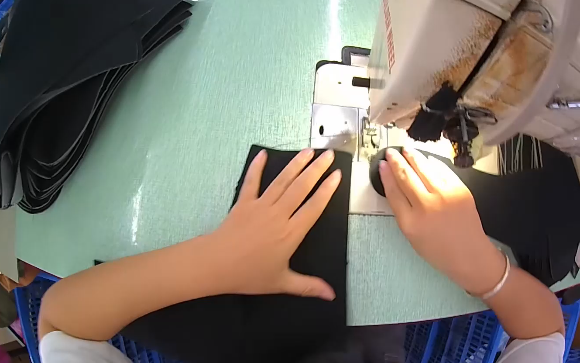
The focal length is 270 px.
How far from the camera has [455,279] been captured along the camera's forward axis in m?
0.19

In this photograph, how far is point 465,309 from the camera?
238 millimetres

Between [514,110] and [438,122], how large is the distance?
5.3cm

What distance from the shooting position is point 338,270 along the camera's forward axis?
0.25 meters

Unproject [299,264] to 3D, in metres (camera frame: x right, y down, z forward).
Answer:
(0.008, 0.077, 0.242)

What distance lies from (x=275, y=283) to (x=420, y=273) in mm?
155

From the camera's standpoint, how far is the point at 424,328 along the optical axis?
0.70m

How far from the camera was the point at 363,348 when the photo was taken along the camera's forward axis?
1.174 ft

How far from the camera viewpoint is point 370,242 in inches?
10.25

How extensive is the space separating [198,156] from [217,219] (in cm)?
7.2

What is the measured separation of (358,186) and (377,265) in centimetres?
8.4

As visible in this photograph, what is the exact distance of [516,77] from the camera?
9.0cm

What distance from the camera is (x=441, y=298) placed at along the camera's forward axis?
0.798ft

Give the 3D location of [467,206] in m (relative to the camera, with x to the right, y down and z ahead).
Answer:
(0.147, 0.020, 0.189)

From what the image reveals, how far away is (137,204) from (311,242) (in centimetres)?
20.2

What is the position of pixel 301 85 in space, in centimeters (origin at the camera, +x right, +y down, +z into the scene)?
(1.1, -11.1, 29.7)

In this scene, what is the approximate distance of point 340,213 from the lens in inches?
10.16
